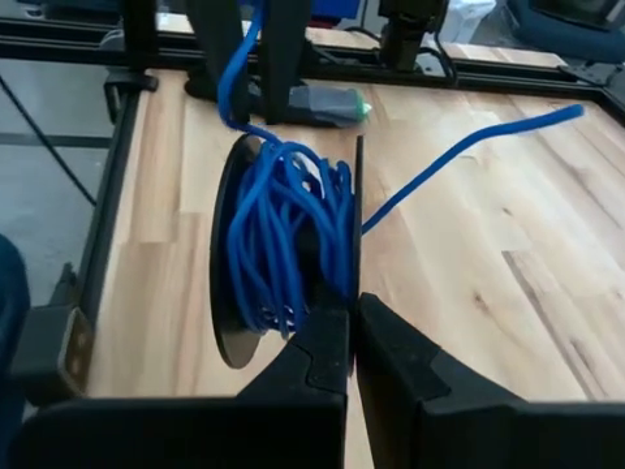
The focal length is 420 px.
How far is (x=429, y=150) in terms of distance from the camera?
52.8 centimetres

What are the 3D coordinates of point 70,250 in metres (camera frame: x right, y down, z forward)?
(-0.724, 0.049, 1.254)

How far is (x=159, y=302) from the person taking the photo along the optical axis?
0.320 metres

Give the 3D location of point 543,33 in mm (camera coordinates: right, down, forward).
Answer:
(1003, -873, 1820)

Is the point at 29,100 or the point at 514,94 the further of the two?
the point at 29,100

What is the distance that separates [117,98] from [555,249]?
0.532 m

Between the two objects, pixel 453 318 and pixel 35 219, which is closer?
pixel 453 318

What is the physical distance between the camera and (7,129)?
1574 millimetres

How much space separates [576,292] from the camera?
40.1 cm

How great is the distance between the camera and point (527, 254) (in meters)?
0.426

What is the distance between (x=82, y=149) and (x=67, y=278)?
150.4 centimetres

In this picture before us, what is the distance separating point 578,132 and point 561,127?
0.026 metres

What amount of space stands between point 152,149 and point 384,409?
43.1 cm

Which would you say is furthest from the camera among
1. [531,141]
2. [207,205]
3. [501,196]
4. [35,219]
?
[35,219]

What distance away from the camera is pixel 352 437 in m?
0.270

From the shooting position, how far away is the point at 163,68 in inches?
21.90

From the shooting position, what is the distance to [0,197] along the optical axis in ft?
4.442
